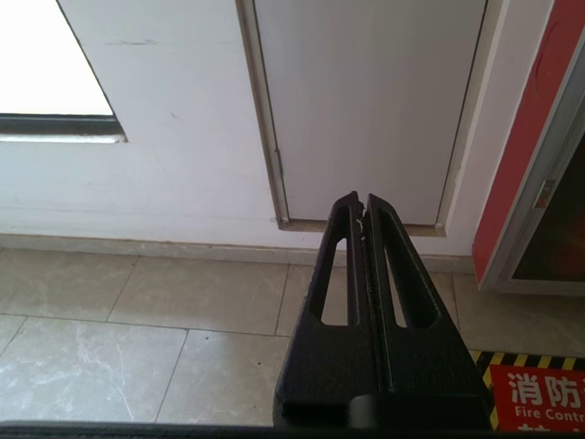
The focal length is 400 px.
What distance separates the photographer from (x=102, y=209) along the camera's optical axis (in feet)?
4.84

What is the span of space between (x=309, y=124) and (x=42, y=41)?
0.74 metres

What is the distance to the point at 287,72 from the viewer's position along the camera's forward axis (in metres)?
1.00

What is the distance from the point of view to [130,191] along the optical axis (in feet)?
4.52

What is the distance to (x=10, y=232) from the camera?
66.32 inches

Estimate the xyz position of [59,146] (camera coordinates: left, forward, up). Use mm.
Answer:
(709, 1286, 223)

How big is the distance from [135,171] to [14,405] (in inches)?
31.72

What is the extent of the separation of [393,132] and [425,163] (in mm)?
142

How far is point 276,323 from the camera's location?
4.451ft

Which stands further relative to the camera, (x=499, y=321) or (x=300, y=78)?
(x=499, y=321)

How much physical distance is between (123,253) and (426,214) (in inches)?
46.18

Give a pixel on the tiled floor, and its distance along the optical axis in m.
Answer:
[119, 330], 1.420 m

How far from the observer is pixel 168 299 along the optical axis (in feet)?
4.84

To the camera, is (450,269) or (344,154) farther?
(450,269)

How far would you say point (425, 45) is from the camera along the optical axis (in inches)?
35.09

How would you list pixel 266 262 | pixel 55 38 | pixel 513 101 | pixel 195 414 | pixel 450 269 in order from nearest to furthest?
1. pixel 513 101
2. pixel 55 38
3. pixel 195 414
4. pixel 450 269
5. pixel 266 262

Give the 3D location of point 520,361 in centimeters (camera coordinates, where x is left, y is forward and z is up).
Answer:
(-69.7, 115.8, -43.6)

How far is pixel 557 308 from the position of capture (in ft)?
4.11
